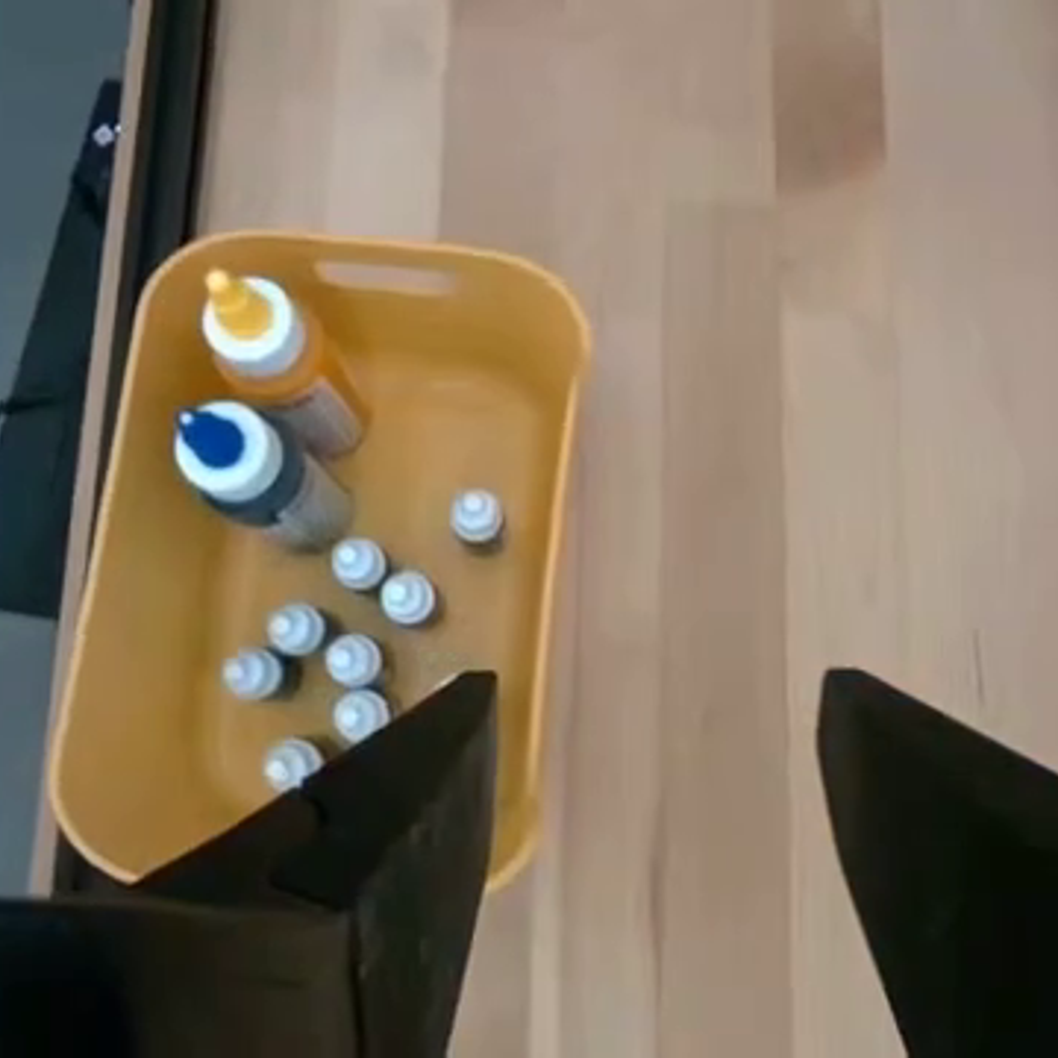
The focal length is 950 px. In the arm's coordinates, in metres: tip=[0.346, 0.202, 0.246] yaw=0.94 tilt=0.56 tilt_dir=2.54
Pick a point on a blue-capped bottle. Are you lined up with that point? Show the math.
Blue-capped bottle: at (251, 474)
Spot straight below the gripper: (617, 733)
Offset right in the image ≈ -0.107 m
Offset up in the image ≈ 0.072 m
Image right, in the arm's axes = (cos(yaw), sin(yaw)) = (cos(0.94), sin(0.94)) = (0.590, 0.808)
Image up, in the arm's axes = (-sin(yaw), cos(yaw)) = (-0.808, 0.590)
Move = offset right × image right + offset up × image up = -0.107 × (0.590, 0.808) + 0.072 × (-0.808, 0.590) = (-0.121, -0.044) m
Goal = tip + move = (0.346, 0.202) + (-0.121, -0.044) = (0.225, 0.158) m
Distance to move = √((-0.121)² + (-0.044)²) = 0.129 m
Lined up (within 0.02 m)? 0.129 ≥ 0.02, so no
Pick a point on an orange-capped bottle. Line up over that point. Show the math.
Orange-capped bottle: at (274, 345)
Spot straight below the gripper: (617, 733)
Offset right in the image ≈ -0.104 m
Offset up in the image ≈ 0.111 m
Image right, in the arm's axes = (cos(yaw), sin(yaw)) = (cos(0.94), sin(0.94)) = (0.590, 0.808)
Image up, in the arm's axes = (-sin(yaw), cos(yaw)) = (-0.808, 0.590)
Move = offset right × image right + offset up × image up = -0.104 × (0.590, 0.808) + 0.111 × (-0.808, 0.590) = (-0.151, -0.019) m
Goal = tip + move = (0.346, 0.202) + (-0.151, -0.019) = (0.195, 0.183) m
Distance to move = √((-0.151)² + (-0.019)²) = 0.152 m
Lined up before moving (within 0.02 m)? 0.152 ≥ 0.02, so no
